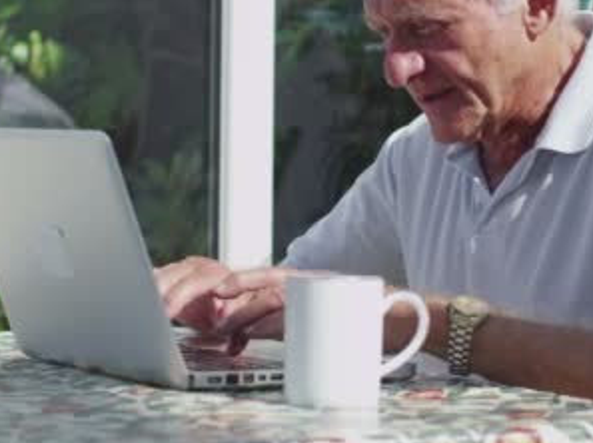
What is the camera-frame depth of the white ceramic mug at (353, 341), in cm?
229.1
